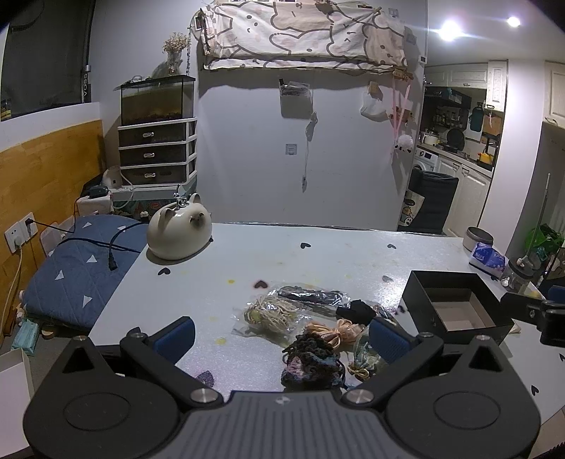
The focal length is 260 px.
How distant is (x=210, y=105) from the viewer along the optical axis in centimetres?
107.4

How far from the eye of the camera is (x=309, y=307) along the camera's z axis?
49.0cm

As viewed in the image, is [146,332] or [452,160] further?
[452,160]

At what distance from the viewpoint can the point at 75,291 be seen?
23.69 inches

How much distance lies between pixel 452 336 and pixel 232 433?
438mm

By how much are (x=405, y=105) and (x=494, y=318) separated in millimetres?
1129

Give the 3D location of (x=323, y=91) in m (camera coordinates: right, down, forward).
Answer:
(0.200, -0.787, 1.060)

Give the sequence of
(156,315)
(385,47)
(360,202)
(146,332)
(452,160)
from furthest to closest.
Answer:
1. (452,160)
2. (360,202)
3. (385,47)
4. (156,315)
5. (146,332)

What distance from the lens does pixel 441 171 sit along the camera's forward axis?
237.3cm

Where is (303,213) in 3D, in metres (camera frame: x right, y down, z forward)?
(0.118, -0.237, 1.401)

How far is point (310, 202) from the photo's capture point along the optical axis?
1369mm

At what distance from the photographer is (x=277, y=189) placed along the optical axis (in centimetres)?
132.9

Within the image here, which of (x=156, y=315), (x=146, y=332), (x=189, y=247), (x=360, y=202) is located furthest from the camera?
(x=360, y=202)

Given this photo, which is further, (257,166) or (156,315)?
(257,166)

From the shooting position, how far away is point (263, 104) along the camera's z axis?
1087mm

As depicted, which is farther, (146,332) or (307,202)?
(307,202)

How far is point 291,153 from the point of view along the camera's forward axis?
4.046ft

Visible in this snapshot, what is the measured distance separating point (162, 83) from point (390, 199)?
4.249ft

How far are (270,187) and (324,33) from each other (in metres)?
0.846

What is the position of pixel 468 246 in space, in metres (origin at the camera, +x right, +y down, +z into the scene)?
(0.640, -0.039, 0.735)

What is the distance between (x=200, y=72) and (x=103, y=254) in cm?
91.9

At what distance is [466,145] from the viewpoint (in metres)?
2.370

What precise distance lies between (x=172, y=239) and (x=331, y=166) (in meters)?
0.970
